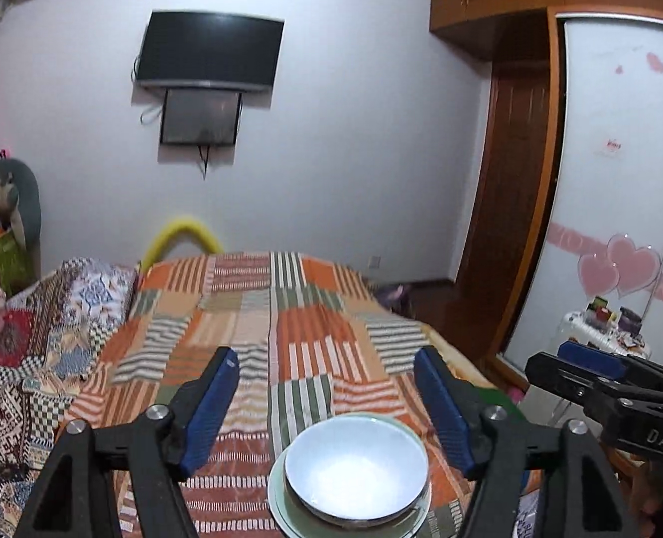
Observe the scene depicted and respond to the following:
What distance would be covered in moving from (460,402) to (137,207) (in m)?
1.709

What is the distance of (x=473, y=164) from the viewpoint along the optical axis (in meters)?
2.264

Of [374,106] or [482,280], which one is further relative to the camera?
[482,280]

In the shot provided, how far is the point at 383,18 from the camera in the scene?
59.32 inches

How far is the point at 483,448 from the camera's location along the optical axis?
6.9 centimetres

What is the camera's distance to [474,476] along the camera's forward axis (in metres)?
0.066

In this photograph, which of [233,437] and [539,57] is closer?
[233,437]

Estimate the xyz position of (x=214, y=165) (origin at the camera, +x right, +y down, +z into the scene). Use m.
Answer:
(-0.619, -0.550, 1.484)

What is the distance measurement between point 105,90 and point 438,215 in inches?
95.39

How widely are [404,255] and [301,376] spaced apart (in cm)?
192.7

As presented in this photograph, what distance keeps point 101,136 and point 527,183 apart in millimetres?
2685

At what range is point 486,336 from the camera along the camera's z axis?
1885mm

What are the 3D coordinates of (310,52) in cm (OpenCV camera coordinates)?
(-12.0, -124.9, 144.3)

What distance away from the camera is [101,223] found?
50.87 inches

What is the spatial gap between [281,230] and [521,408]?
1546mm

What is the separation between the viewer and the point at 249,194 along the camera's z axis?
1629 millimetres

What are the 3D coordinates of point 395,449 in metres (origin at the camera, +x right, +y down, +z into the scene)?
(0.073, 0.204, 0.298)

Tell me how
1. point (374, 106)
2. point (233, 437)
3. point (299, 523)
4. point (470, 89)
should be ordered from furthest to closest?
point (470, 89), point (374, 106), point (233, 437), point (299, 523)

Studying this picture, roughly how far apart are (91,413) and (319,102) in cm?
176.3

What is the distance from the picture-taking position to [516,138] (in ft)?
6.074

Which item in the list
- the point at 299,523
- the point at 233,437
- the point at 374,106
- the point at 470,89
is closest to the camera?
the point at 299,523

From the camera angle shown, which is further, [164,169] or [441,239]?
[441,239]

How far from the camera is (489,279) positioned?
2.196m
